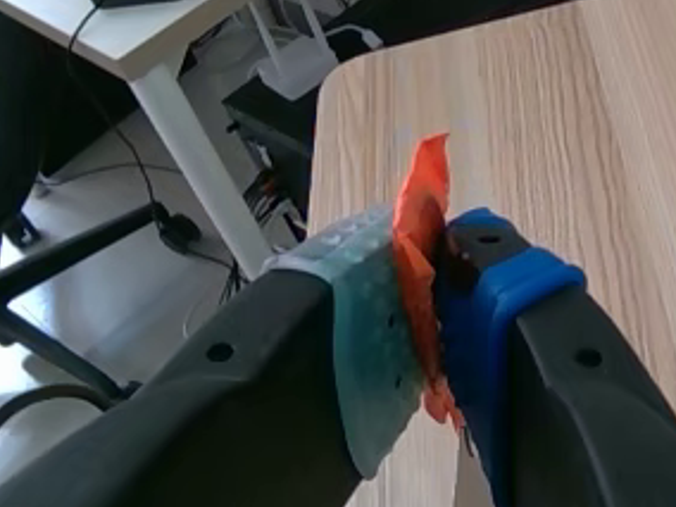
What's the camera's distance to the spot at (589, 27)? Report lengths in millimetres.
Approximately 650mm.
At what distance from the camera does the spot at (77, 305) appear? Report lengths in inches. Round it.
Approximately 71in.
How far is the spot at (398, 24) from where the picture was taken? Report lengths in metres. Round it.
Approximately 1.24m.
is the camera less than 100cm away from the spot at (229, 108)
No.
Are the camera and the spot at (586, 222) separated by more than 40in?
No.
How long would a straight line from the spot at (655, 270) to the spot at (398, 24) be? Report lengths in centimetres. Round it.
Approximately 82cm.
